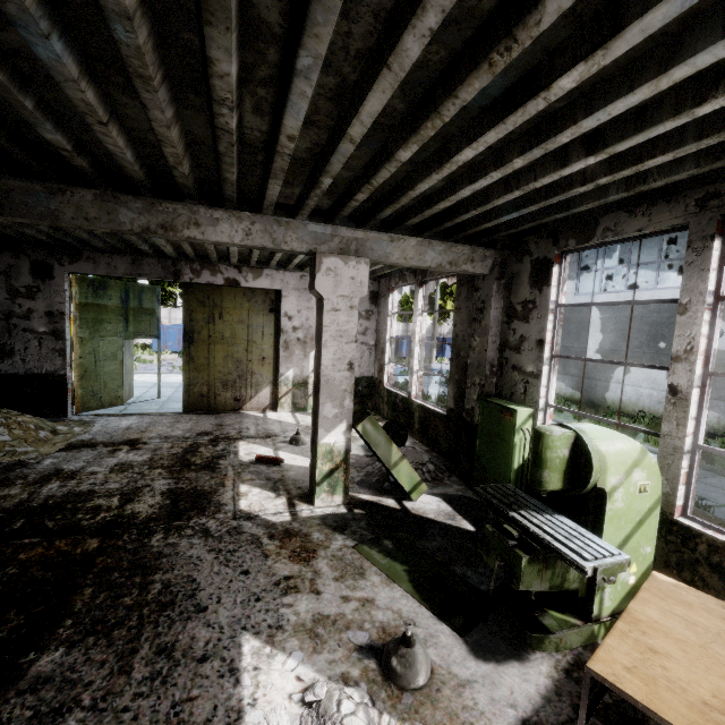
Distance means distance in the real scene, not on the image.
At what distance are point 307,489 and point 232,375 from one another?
617 centimetres

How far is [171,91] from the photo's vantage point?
2891 millimetres

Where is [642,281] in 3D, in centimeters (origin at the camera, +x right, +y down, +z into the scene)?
(1511, -436, 1953)

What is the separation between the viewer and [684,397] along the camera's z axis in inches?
151

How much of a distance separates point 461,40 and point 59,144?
384 centimetres

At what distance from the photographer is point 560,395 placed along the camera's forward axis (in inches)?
618

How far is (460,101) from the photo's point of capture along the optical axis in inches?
101

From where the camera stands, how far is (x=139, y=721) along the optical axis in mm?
2588

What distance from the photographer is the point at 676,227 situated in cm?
405

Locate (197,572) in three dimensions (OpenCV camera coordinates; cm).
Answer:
(-188, 239, 413)

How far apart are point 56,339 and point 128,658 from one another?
942 cm

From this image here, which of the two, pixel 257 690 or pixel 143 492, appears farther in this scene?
pixel 143 492

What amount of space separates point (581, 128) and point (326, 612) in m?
4.88

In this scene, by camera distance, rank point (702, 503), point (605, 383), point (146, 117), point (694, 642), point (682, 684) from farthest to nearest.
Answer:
point (605, 383), point (702, 503), point (146, 117), point (694, 642), point (682, 684)

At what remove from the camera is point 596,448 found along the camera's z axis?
3371mm

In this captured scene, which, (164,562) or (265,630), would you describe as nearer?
(265,630)

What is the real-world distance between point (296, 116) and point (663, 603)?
4.87 m

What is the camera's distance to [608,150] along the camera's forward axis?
3.11m

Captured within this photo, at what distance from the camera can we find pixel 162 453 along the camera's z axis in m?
7.63

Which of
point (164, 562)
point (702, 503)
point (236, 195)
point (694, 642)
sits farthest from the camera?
point (702, 503)

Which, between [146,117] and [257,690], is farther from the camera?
[146,117]

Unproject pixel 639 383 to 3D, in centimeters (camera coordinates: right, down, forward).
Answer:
(1055, 80, 1380)

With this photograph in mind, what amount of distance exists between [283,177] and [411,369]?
658 centimetres
